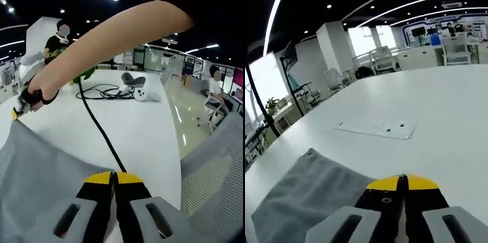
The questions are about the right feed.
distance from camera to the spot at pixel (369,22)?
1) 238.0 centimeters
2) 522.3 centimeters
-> 2
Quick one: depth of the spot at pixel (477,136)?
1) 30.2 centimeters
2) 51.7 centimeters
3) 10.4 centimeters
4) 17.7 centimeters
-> 4
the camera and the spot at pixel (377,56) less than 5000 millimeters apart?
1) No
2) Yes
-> 2
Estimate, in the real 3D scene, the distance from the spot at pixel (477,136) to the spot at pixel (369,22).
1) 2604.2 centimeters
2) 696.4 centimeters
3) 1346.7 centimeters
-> 2
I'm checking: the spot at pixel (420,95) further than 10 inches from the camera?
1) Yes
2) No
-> 1
